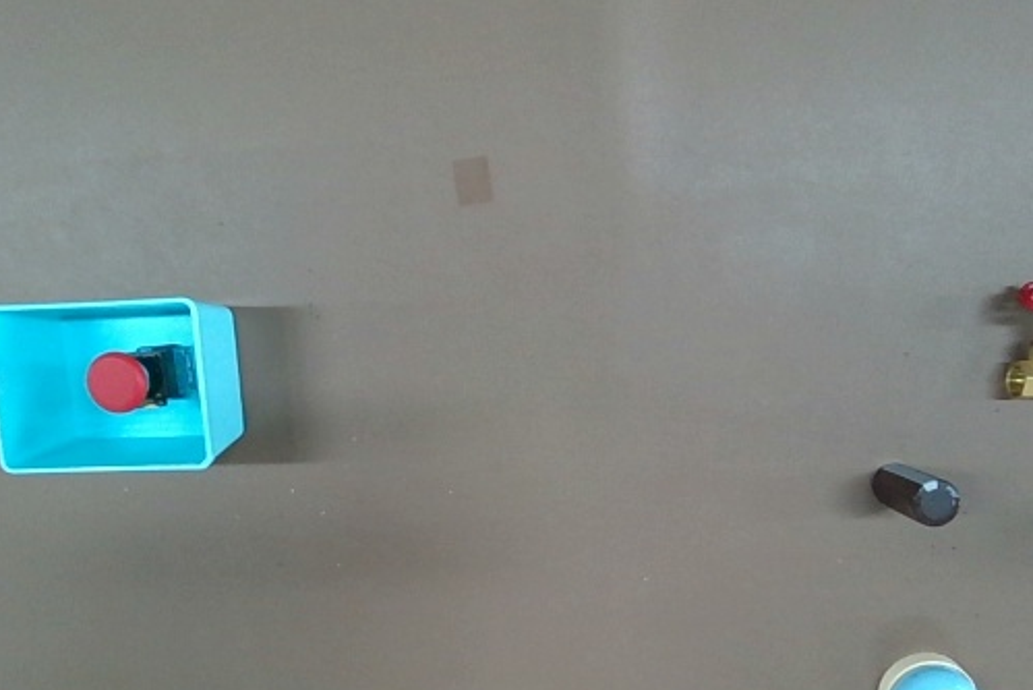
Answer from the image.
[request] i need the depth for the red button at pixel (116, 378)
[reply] 19.4 in
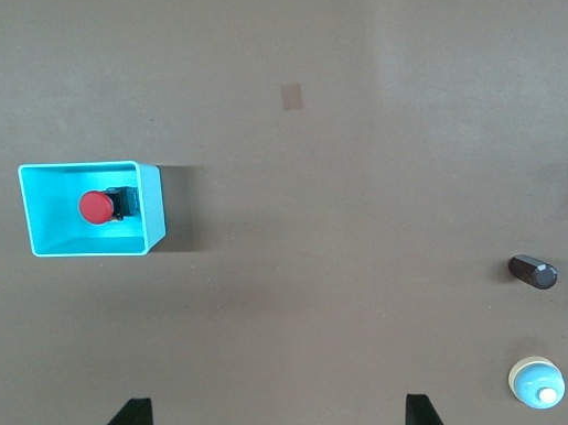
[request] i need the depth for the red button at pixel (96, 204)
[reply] 18.7 in
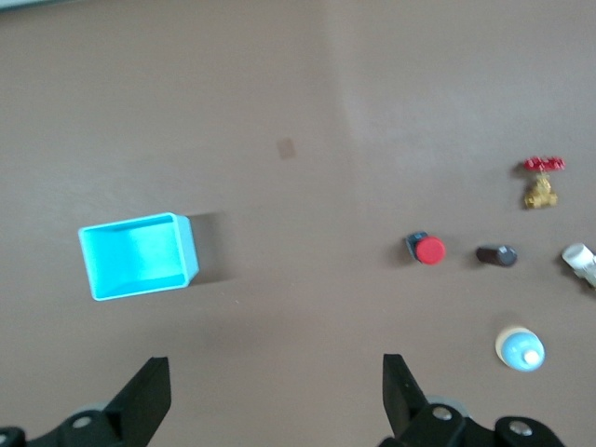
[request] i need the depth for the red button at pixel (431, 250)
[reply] 19.1 in
